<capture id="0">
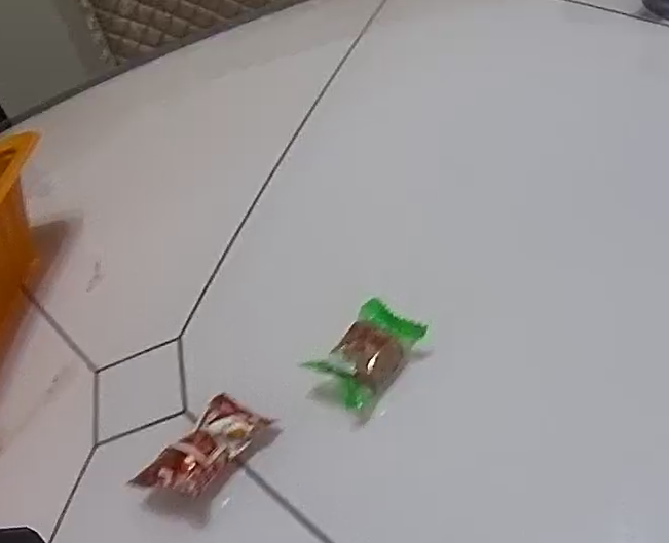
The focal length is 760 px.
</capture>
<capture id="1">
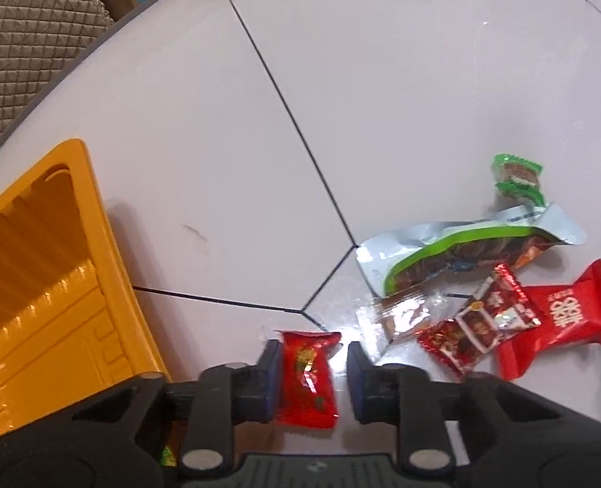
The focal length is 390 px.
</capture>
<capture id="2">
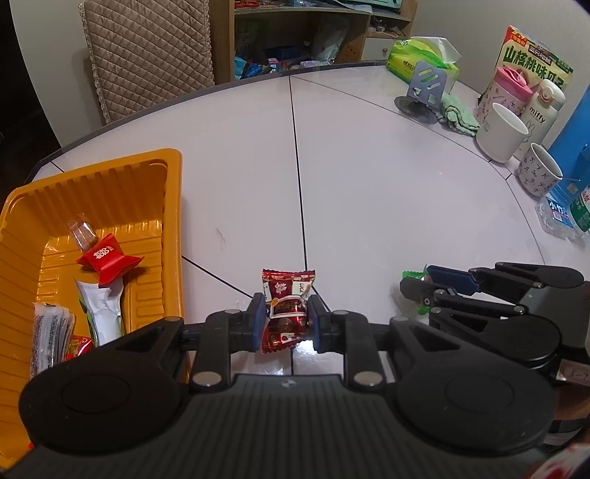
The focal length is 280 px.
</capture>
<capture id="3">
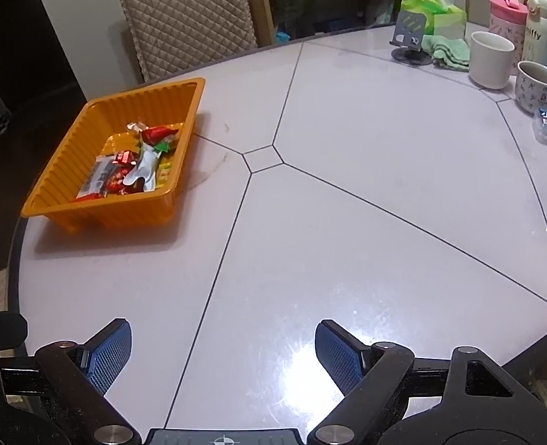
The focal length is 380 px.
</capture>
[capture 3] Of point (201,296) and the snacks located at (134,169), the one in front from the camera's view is point (201,296).
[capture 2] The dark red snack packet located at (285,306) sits 14.8cm from the camera.
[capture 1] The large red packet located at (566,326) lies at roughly 14.0cm from the camera.
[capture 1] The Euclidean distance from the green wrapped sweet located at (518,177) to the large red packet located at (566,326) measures 8.4cm.
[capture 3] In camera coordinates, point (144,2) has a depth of 107.5cm.
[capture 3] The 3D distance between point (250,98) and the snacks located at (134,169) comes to 25.0cm.
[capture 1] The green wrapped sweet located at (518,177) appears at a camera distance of 18.3cm.
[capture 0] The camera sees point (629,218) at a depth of 32.4cm.
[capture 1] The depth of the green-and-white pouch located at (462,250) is 16.0cm.
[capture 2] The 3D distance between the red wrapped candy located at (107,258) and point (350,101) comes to 41.5cm.
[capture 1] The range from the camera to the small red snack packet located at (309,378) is 15.9cm.
